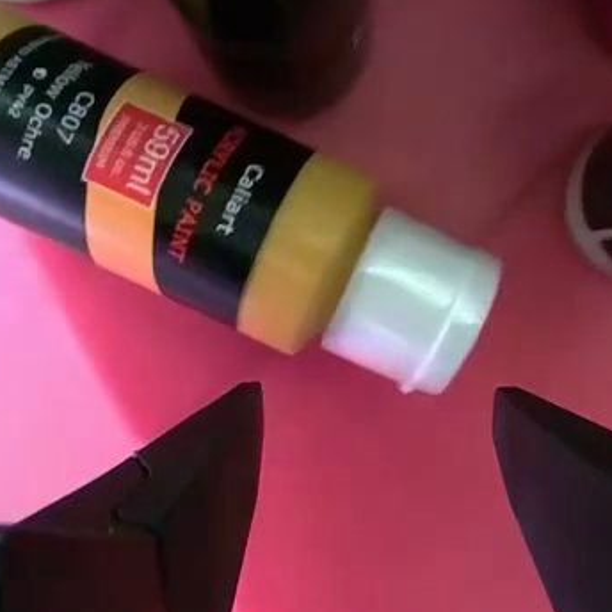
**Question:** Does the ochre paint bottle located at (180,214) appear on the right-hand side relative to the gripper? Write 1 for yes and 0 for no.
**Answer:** 0

